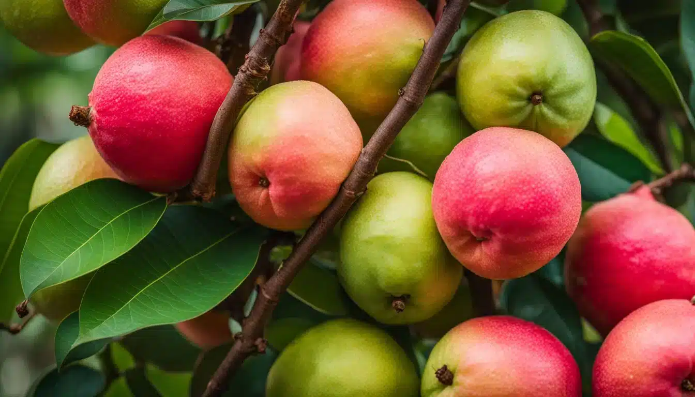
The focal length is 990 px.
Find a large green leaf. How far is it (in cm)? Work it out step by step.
Position in the image: (169, 274)
Edges: (80, 322), (264, 229)
Apparent span = sqrt((264 - 80)^2 + (322 - 229)^2) = 206 px
Physical span: about 9.6 cm
Distance = focal length * physical span / apparent span = 990 * 9.6 / 206 = 46.1 cm
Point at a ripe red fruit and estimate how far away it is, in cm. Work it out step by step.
Position in the image: (155, 109)
Edges: (126, 181), (183, 40)
Apparent span = sqrt((183 - 126)^2 + (181 - 40)^2) = 152 px
Physical span: about 7.0 cm
Distance = focal length * physical span / apparent span = 990 * 7.0 / 152 = 45.6 cm
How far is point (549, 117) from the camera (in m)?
0.454
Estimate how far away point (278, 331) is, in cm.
53.9
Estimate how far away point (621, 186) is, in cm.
54.3
